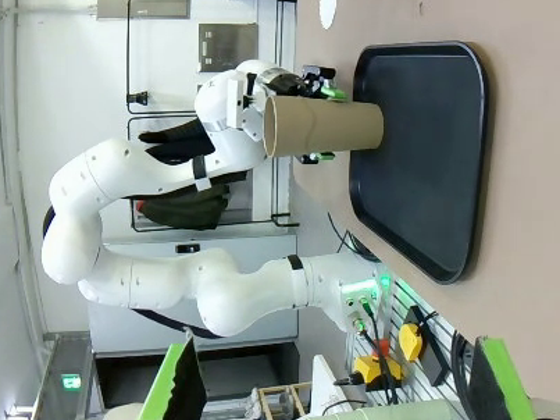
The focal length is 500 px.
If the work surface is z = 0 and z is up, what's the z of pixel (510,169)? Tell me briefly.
It's 0.0 cm up.
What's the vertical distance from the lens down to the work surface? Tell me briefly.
The camera is at 29.9 cm.
